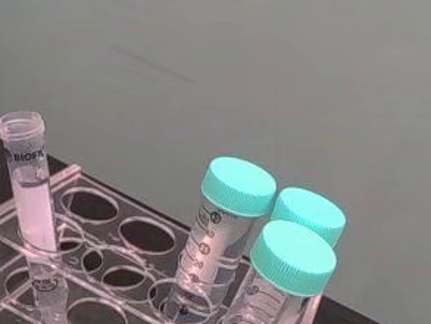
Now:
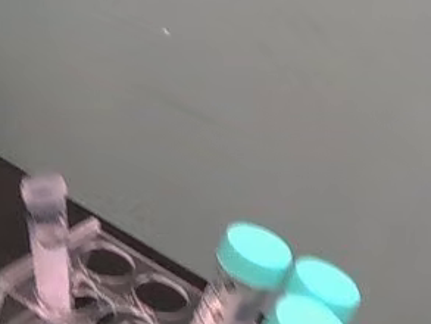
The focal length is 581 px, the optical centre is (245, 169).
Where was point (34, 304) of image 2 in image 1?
[19, 245]
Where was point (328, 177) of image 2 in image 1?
[309, 130]
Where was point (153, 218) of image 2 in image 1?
[136, 182]
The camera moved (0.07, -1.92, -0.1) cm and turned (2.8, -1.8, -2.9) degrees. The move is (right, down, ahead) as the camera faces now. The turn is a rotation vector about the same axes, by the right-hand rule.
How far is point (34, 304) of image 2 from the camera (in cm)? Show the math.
In image 1: (19, 245)
Lens distortion: small
Without the rotation = (19, 245) rotated by (-2.8, 1.8, 2.9) degrees = (34, 262)
Shift in y = 262 - 304 = -42 px
Pixels from centre = 262 - 169 = 93 px
Depth = (focal length * move down - pixels from centre * move ahead) / shift = (581 * (-1.92) - 93 * (-0.1)) / (-42) = (-1115.52 - (-9.3)) / (-42) = -1106.22 / (-42) = 26.3 cm
